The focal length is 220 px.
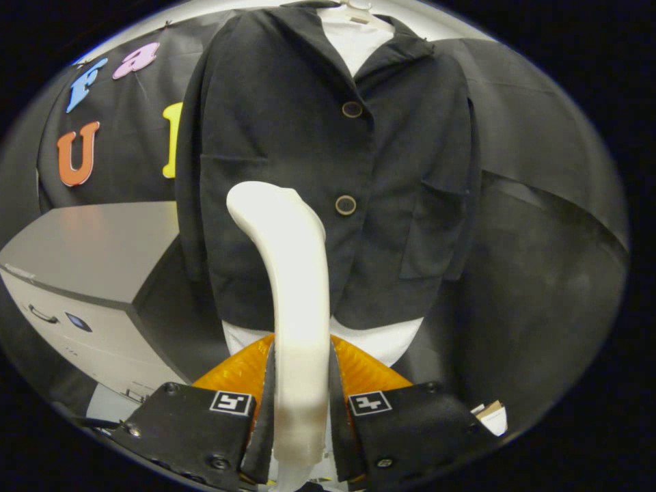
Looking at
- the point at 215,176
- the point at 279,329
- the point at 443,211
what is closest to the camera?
the point at 279,329

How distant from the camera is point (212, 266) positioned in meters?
0.221

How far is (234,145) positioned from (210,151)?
0.028 metres

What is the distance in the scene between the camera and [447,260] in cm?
27.8

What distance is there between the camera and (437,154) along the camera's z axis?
222 mm

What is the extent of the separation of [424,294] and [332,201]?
20.3 cm

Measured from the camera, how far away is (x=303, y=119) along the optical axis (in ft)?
0.596

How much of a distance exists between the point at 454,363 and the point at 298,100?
912mm

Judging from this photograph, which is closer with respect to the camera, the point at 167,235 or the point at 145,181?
the point at 167,235

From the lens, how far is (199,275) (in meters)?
0.269

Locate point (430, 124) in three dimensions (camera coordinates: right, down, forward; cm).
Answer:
(12.9, -16.8, 20.5)

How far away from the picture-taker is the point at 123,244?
185 millimetres

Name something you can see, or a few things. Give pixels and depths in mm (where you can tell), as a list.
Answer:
- grey cabinet (89,273)
- white garment (356,41)
- black cloth wall (547,205)
- garment steamer (290,273): 114 mm
- black jacket (335,157): 202 mm

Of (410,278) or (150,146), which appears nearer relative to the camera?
(410,278)

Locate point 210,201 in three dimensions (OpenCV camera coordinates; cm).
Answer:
(-11.9, -5.2, 19.7)

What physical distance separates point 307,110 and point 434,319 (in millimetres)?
811

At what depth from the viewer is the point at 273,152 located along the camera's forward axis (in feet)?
0.622

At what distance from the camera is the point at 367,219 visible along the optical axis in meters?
0.232
